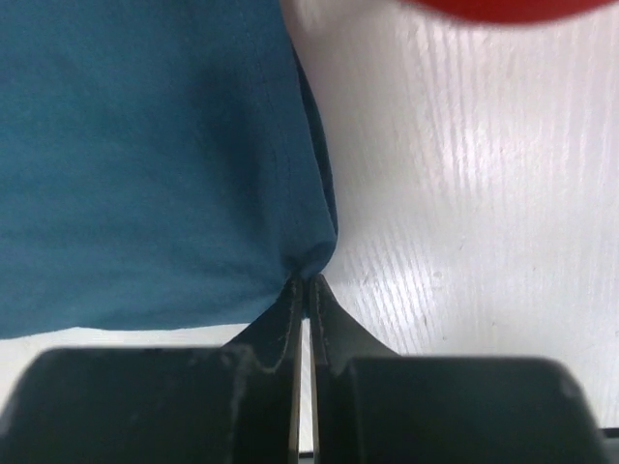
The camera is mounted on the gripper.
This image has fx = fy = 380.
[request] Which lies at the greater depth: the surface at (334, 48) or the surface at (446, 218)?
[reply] the surface at (446, 218)
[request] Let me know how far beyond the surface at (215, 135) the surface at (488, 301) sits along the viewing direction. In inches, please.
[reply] 1.3 inches
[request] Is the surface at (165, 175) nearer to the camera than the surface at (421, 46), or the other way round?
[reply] the surface at (421, 46)
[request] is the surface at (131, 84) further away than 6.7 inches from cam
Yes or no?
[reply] no
